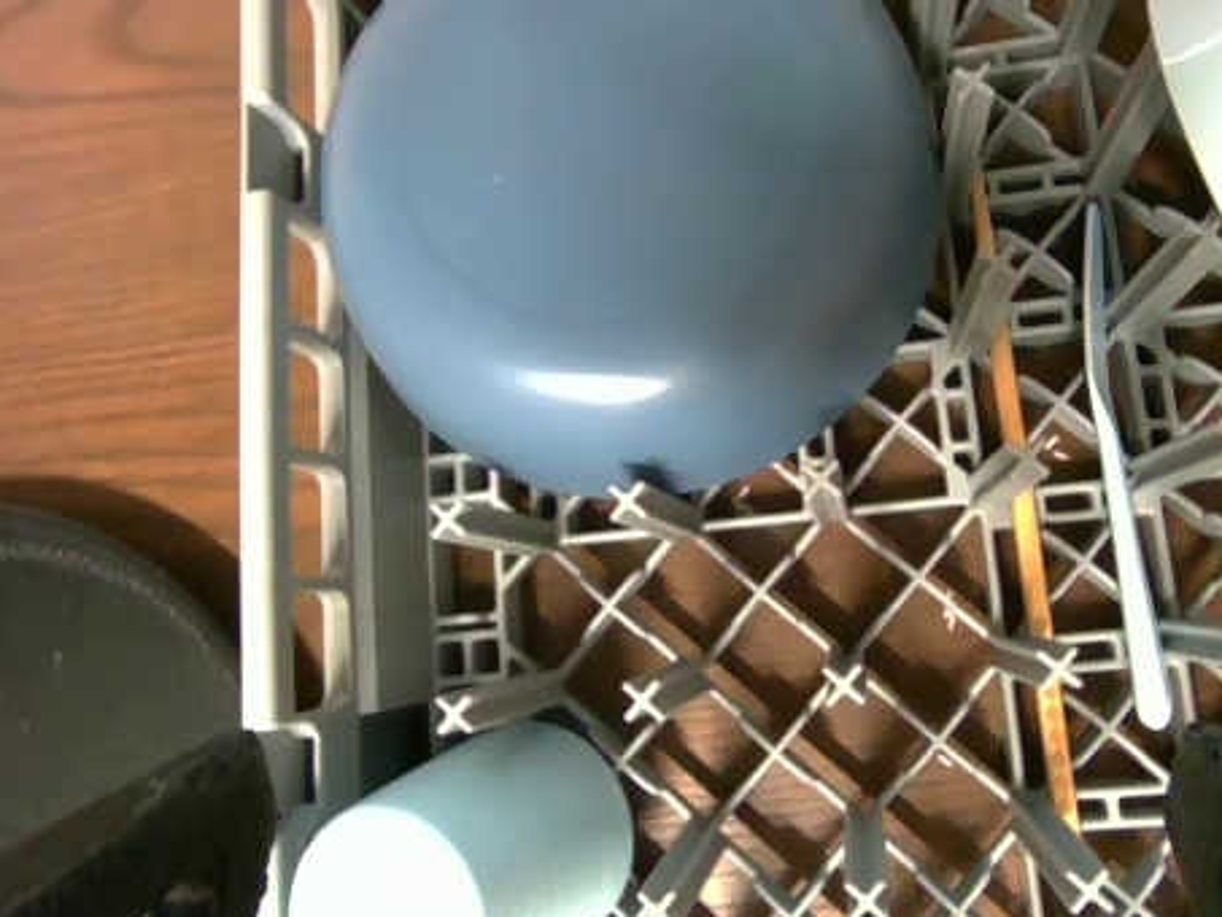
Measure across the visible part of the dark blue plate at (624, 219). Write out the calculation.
Physical span ~ 17.9 cm
Opposite edges: (333, 248), (934, 248)
Span in the image = 934 - 333 = 601 px
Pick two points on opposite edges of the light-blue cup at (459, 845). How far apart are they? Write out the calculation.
Physical span ~ 10.0 cm
Opposite edges: (308, 845), (632, 845)
Span in the image = 632 - 308 = 324 px
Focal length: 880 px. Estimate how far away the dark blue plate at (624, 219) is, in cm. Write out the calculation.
Distance = focal length * physical span / span in the image = 880 * 17.9 / 601 = 26.2 cm
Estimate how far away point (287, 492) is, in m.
0.257
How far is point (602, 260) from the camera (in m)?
0.241
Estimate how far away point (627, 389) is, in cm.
24.3
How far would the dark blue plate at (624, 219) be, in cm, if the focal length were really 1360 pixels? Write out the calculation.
Distance = focal length * physical span / span in the image = 1360 * 17.9 / 601 = 40.5 cm
